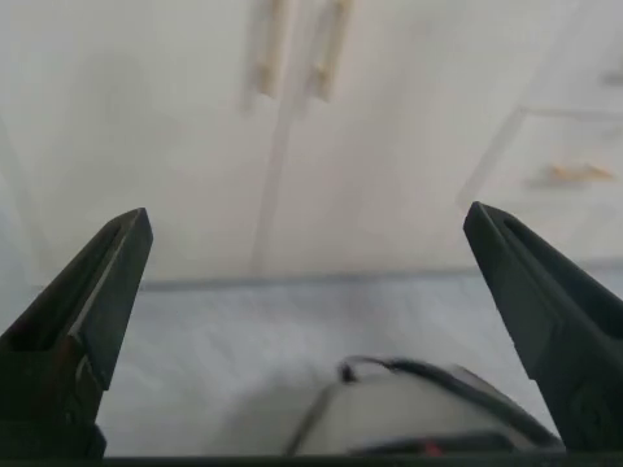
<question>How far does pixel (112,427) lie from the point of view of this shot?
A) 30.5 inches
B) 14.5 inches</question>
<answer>A) 30.5 inches</answer>
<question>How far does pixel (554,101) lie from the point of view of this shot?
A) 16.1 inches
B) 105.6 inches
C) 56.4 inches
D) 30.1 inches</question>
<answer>D) 30.1 inches</answer>
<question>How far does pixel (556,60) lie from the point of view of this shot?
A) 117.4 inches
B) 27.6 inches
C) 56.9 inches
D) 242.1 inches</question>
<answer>B) 27.6 inches</answer>
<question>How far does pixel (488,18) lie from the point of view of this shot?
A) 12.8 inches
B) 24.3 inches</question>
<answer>B) 24.3 inches</answer>
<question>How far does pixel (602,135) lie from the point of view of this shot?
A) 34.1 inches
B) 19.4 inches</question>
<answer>A) 34.1 inches</answer>
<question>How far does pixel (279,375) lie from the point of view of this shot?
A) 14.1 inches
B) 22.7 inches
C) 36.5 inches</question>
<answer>C) 36.5 inches</answer>
